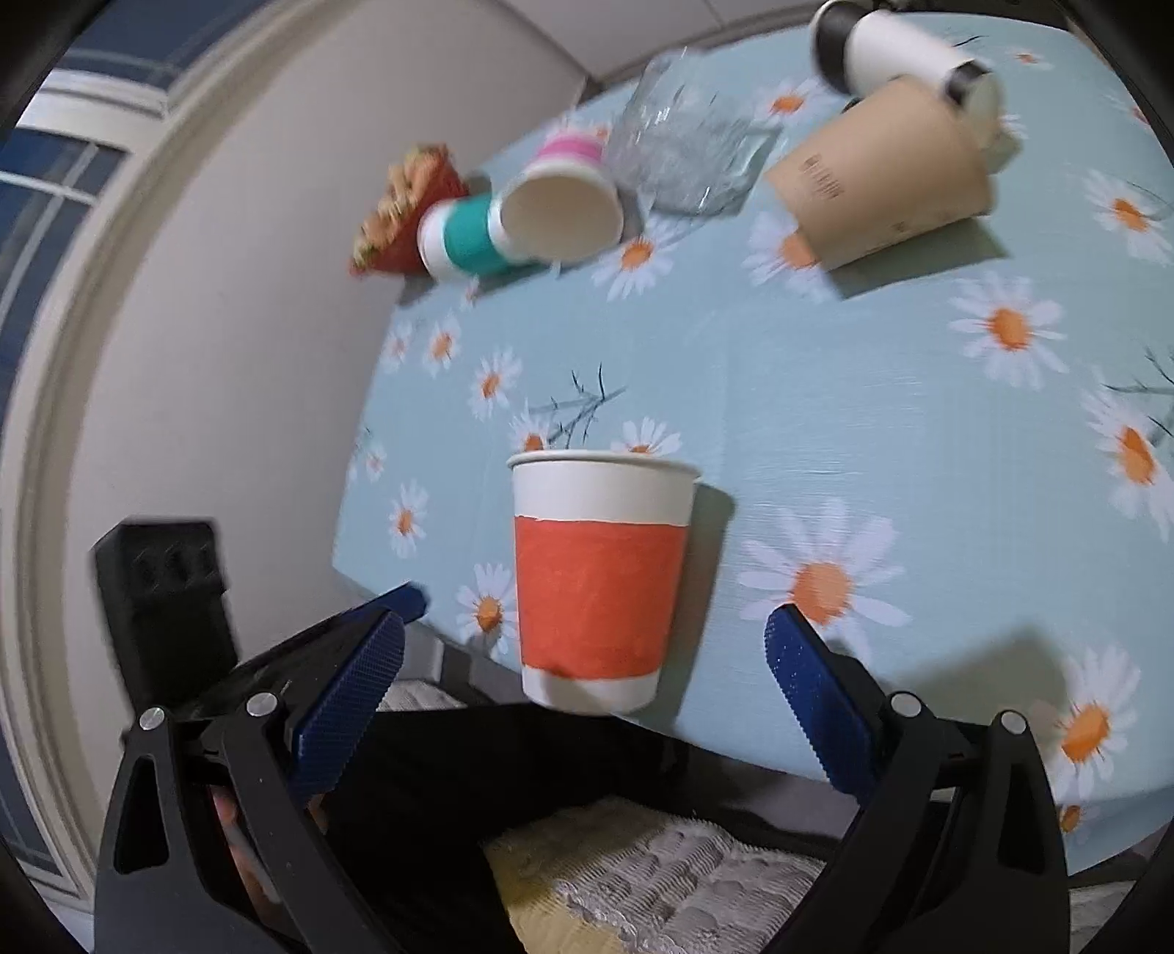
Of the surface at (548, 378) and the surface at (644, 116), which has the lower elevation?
The surface at (548, 378)
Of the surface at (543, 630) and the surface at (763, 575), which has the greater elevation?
The surface at (543, 630)
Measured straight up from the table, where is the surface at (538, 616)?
2.3 inches
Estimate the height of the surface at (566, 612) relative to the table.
2.2 inches
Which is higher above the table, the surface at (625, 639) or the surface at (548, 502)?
The surface at (548, 502)
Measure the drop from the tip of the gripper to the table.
2.7 inches
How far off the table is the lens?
6.8 inches
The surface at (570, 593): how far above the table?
2.3 inches
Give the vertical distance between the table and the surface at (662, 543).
1.5 inches
